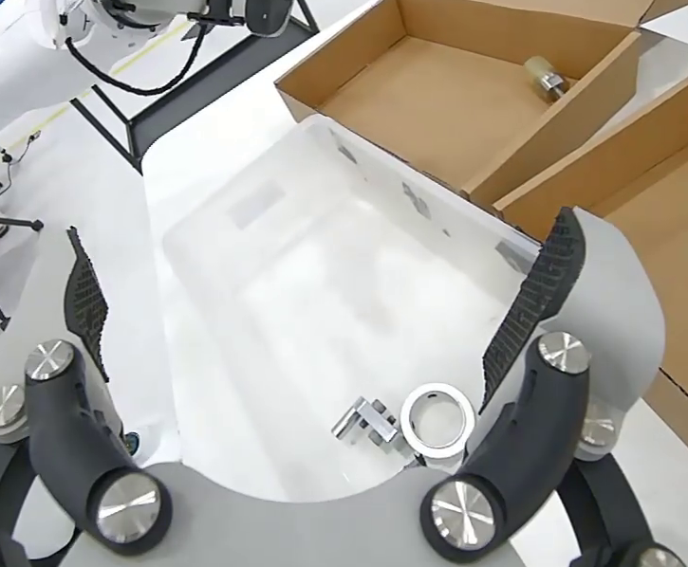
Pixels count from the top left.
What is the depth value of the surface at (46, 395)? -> I'd say 7.6 cm.
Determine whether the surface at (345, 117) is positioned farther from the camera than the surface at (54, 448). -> Yes
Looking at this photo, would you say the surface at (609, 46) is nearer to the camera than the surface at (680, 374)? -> No
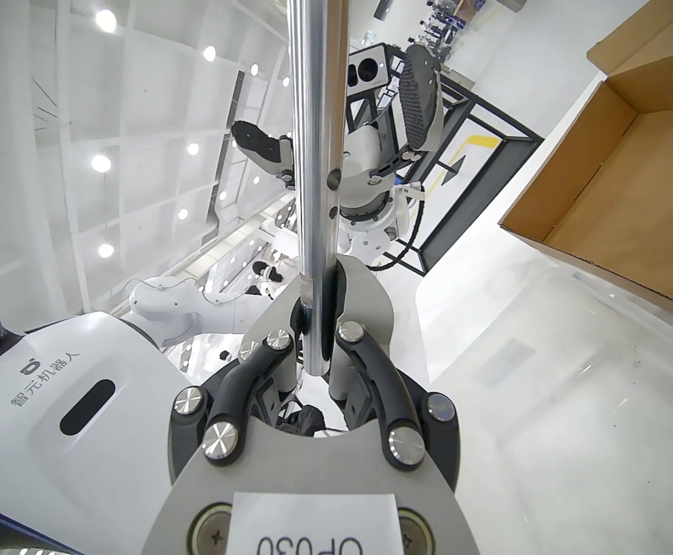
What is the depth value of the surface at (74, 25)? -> I'd say 216.7 cm.
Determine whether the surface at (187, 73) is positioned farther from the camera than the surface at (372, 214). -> Yes
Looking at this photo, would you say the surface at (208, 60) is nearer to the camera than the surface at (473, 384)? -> No
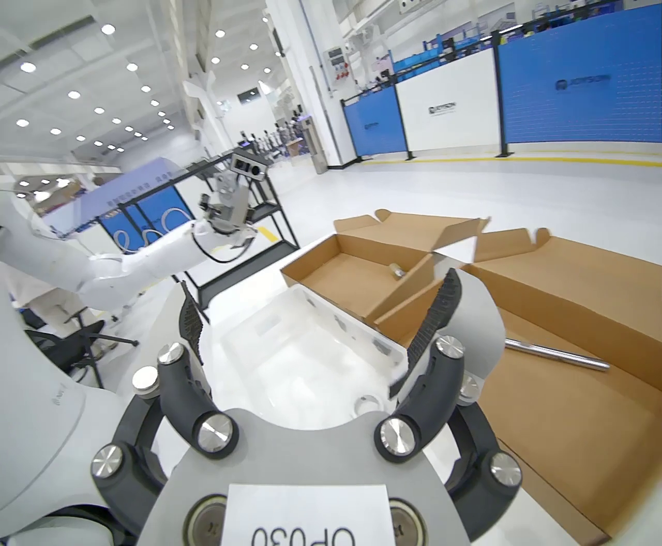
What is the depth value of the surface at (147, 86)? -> I'd say 475.2 cm.
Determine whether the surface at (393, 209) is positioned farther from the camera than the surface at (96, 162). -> No
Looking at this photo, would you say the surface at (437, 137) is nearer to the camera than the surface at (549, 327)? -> No
